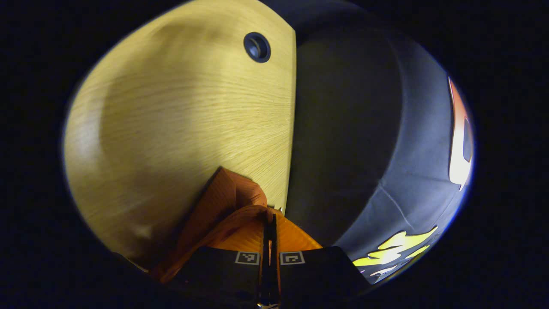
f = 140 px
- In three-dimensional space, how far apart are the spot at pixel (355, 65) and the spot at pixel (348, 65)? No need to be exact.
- 11 millimeters
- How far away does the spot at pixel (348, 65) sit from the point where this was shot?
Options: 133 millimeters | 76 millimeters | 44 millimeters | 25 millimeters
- 133 millimeters
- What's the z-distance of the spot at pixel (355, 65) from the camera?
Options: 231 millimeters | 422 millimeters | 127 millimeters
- 127 millimeters
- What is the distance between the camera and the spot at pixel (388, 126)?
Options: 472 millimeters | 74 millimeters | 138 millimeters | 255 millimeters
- 138 millimeters
